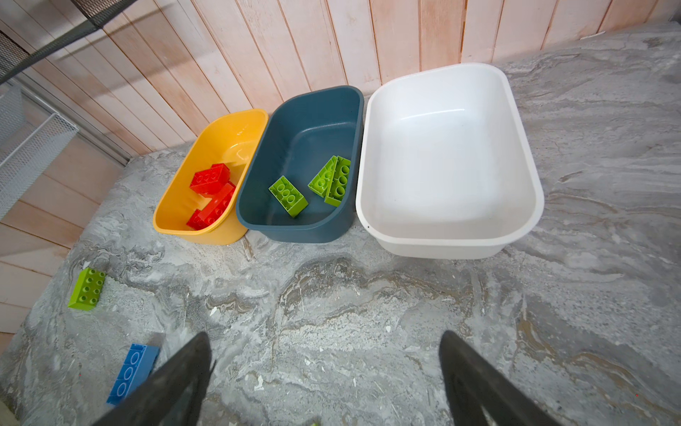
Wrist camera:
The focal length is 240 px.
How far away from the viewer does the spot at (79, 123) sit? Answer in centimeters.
63.8 cm
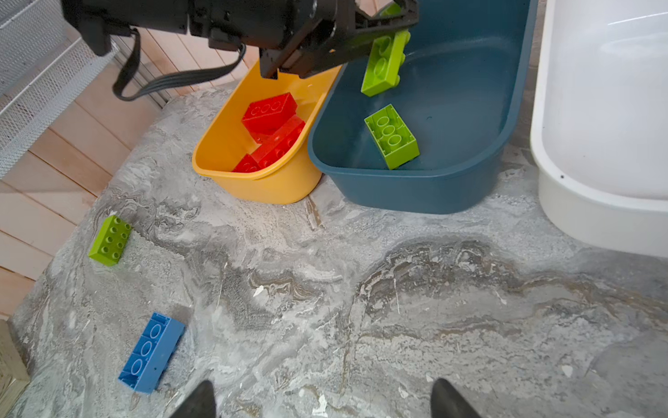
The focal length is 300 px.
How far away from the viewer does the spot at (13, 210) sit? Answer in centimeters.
54.9 cm
